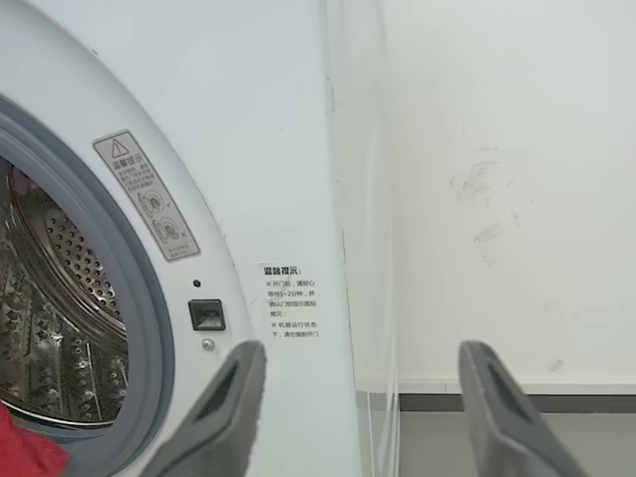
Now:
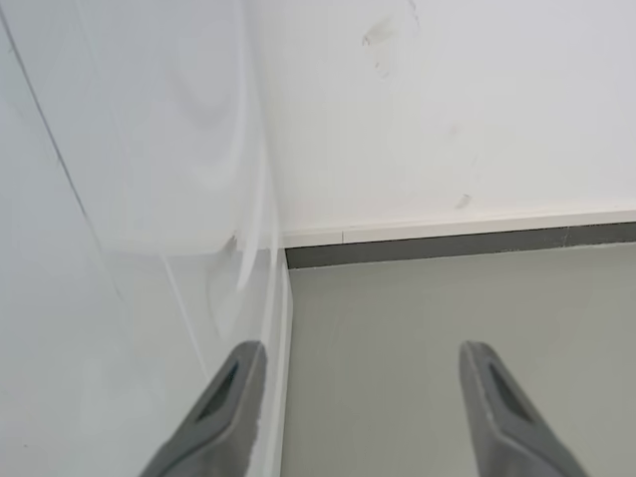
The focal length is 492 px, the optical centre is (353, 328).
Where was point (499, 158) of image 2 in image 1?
[590, 332]
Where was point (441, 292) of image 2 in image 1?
hidden
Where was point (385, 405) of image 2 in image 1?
out of view
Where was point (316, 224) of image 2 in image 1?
[425, 375]
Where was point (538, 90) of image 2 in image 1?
[623, 281]
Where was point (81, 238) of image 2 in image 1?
[351, 414]
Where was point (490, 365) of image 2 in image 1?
on the gripper
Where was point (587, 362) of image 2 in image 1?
out of view
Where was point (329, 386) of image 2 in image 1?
out of view
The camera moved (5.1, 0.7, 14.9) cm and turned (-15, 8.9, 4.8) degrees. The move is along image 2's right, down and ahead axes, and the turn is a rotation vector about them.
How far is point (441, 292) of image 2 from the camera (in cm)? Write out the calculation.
Same point in image 1: hidden, so can't triangulate
Estimated depth: about 82.8 cm
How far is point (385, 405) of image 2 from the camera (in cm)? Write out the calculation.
Same point in image 1: out of view, so can't triangulate
Estimated depth: about 65.4 cm
